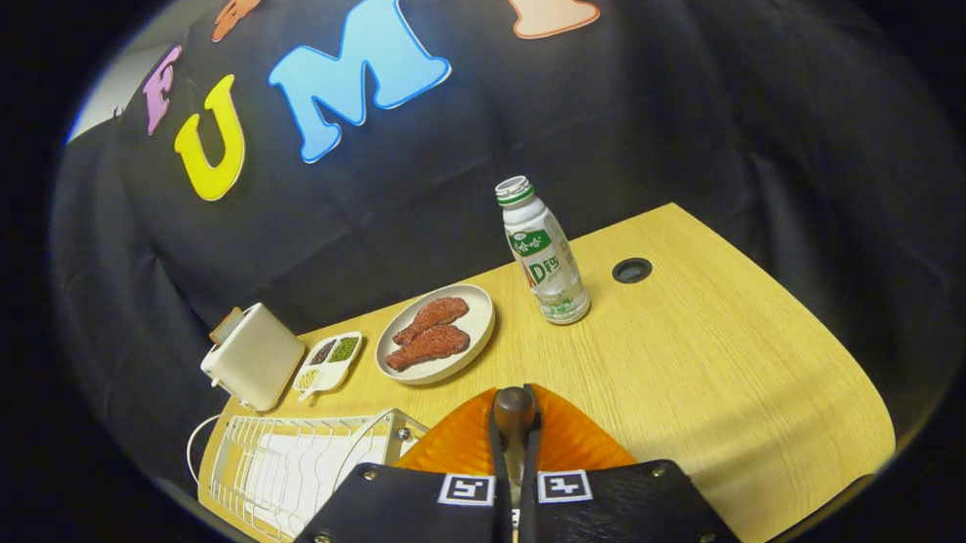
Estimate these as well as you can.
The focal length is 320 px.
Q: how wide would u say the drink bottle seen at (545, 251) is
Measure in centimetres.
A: 5.5 centimetres
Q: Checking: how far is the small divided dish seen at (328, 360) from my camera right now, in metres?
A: 0.491 metres
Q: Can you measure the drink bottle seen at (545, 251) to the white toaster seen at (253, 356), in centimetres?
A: 58.1 centimetres
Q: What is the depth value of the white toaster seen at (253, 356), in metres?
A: 0.421 metres
